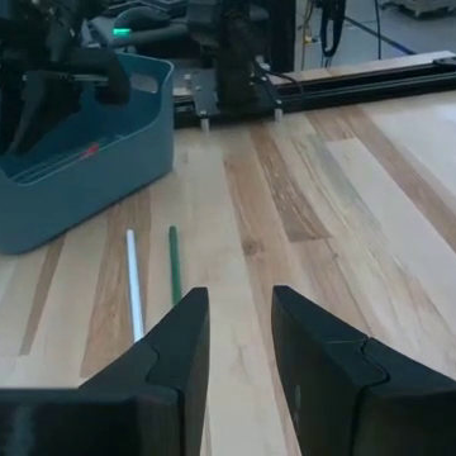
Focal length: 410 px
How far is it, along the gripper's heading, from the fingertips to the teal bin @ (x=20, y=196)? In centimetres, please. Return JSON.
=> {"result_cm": 26.0}
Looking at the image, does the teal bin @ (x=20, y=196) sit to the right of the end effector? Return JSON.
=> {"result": false}
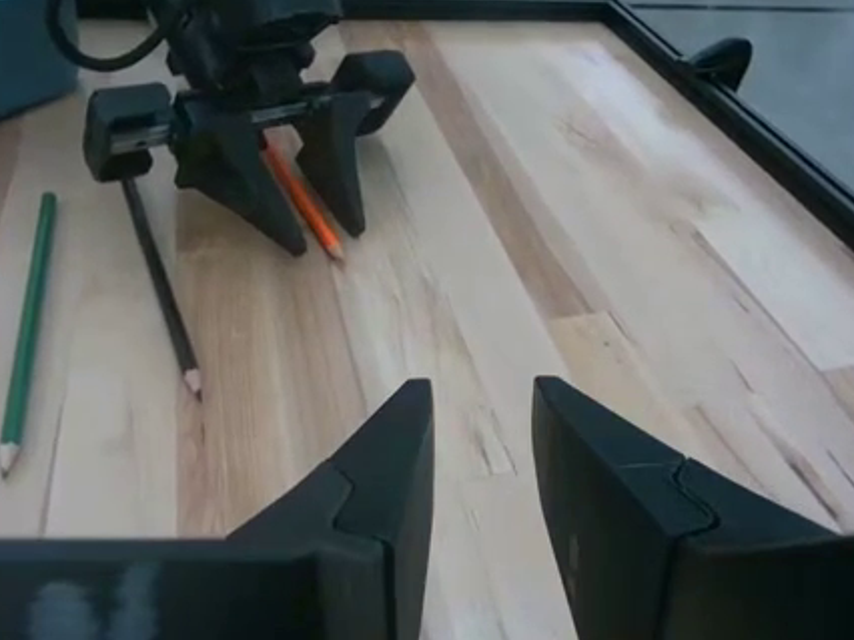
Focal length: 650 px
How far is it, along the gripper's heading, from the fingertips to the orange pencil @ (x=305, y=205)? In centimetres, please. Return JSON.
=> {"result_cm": 26.8}
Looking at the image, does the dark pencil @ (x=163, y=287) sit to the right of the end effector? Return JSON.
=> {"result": false}
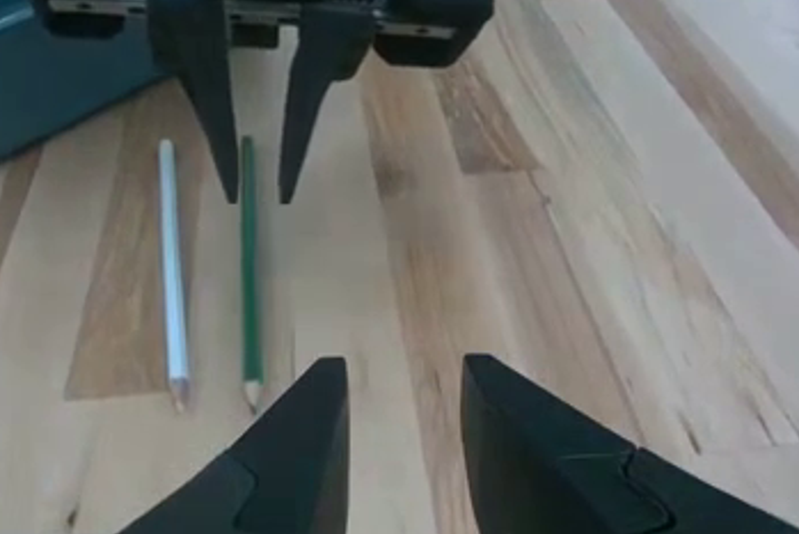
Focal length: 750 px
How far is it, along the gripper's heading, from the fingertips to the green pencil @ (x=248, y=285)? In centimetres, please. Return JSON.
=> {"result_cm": 20.1}
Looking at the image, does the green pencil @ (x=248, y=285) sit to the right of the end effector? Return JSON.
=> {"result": false}
